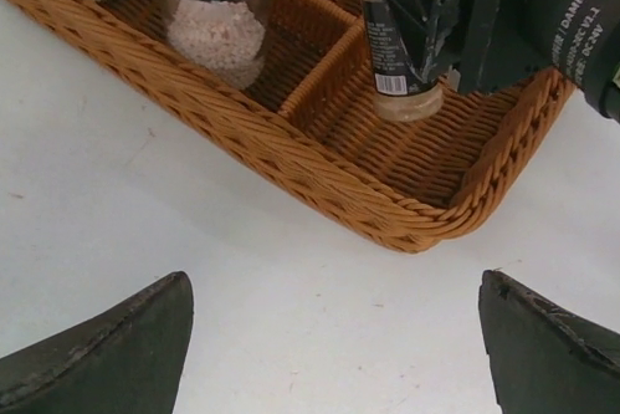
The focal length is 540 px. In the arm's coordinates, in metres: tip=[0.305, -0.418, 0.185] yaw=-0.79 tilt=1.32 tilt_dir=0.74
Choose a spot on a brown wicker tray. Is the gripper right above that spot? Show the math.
Brown wicker tray: pixel (221, 107)
Spot straight below the gripper: (298, 375)
Gap right in the image ≈ -0.049 m
Gap up in the image ≈ 0.133 m
Image right, in the arm's axes = (cos(yaw), sin(yaw)) = (cos(-0.79), sin(-0.79)) = (0.704, -0.710)
Image up, in the arm's axes = (-sin(yaw), cos(yaw)) = (0.710, 0.704)
Move = gap right × image right + gap up × image up = -0.049 × (0.704, -0.710) + 0.133 × (0.710, 0.704) = (0.060, 0.128) m
Target = tip + move = (0.305, -0.418) + (0.060, 0.128) = (0.365, -0.290) m
Length of the move = √(0.060² + 0.128²) = 0.141 m
Lined up (within 0.02 m)? 0.141 ≥ 0.02, so no
